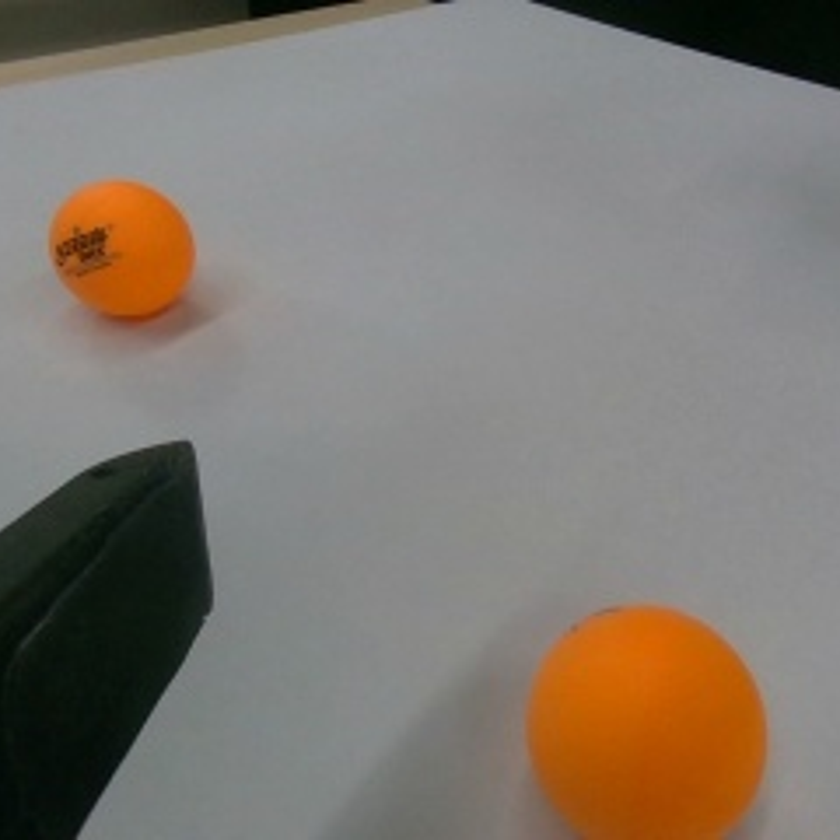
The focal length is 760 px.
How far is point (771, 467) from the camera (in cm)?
21.6
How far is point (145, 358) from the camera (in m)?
0.22
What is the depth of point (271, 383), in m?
0.22
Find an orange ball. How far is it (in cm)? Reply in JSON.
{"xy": [645, 729], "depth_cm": 11.5}
